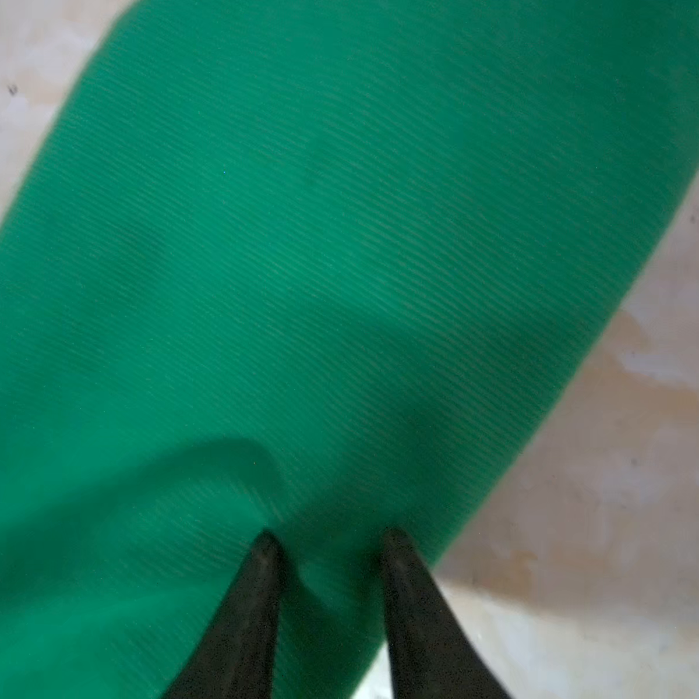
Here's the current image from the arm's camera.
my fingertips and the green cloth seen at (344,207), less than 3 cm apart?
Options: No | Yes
No
